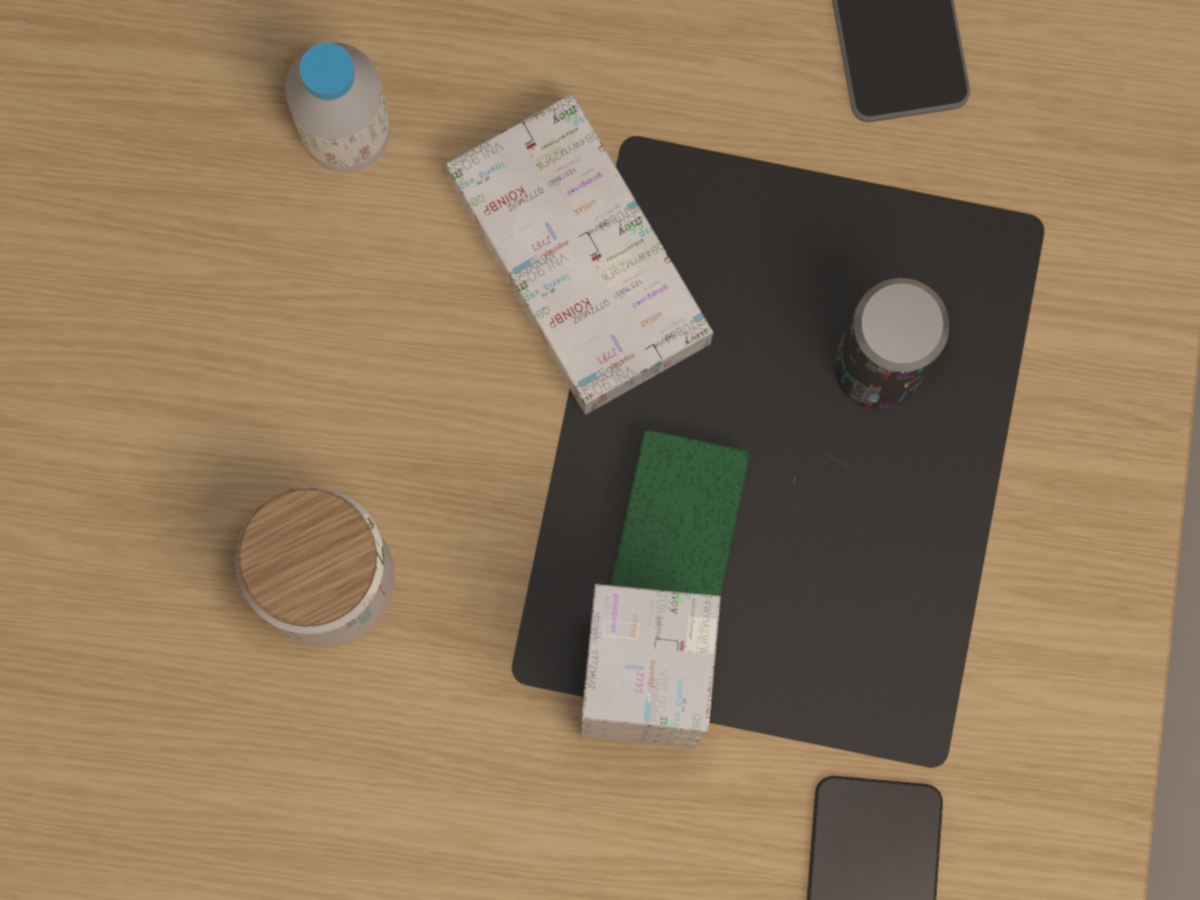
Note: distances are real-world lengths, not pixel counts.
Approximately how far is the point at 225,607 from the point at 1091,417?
0.529 metres

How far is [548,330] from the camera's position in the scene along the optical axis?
1.650 metres

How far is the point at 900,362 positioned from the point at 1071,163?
0.234 meters

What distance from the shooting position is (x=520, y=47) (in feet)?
5.632

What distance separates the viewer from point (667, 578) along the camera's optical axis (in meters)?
1.633

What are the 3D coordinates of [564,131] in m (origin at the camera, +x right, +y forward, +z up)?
(-0.021, 1.668, 0.189)

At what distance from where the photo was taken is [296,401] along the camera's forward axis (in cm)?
168.2

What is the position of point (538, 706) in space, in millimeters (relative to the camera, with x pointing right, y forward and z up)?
(-36, 1655, -151)

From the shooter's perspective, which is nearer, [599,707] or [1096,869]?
[599,707]

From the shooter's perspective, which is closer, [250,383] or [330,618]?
[330,618]

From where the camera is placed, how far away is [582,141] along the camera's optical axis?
1667 millimetres

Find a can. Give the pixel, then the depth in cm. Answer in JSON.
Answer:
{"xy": [891, 343], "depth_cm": 155.2}

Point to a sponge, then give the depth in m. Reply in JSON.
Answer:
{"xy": [680, 515], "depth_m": 1.638}

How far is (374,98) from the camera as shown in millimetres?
1615

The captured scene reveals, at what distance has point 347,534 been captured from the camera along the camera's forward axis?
1553mm

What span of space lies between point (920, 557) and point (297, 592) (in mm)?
378

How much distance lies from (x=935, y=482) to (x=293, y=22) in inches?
18.93

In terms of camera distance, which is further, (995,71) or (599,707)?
(995,71)

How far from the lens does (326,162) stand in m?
1.687
